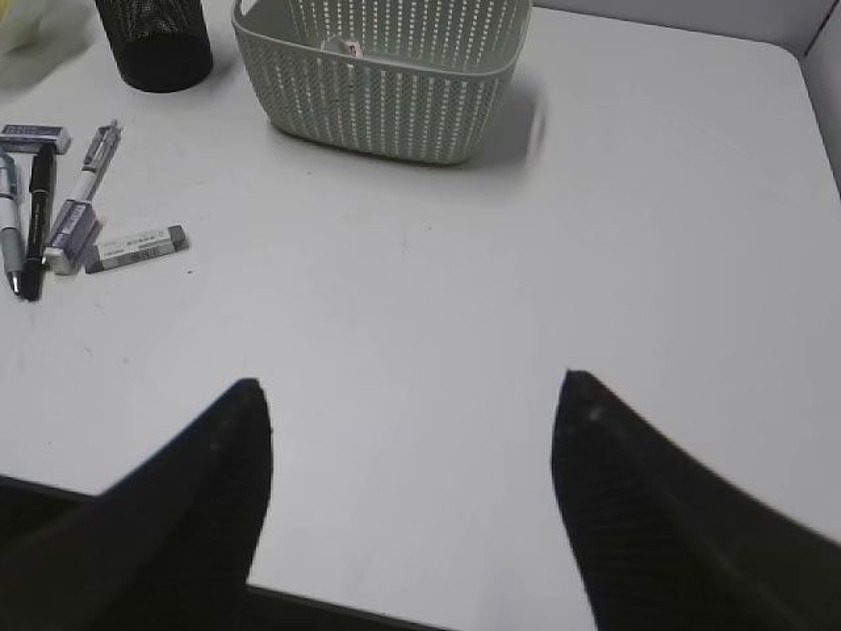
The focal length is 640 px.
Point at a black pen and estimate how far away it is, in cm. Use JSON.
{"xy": [45, 161], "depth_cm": 47.5}
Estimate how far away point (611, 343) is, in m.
0.415
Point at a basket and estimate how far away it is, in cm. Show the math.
Position in the image: (425, 88)
Opposite edges: (251, 82), (509, 82)
Apparent size = 509 − 251 = 258 px
Real size ≈ 18.8 cm
Distance = focal length × real size ÷ apparent size = 640 × 18.8 ÷ 258 = 46.6 cm
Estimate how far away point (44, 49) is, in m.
0.562
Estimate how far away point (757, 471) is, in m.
0.369
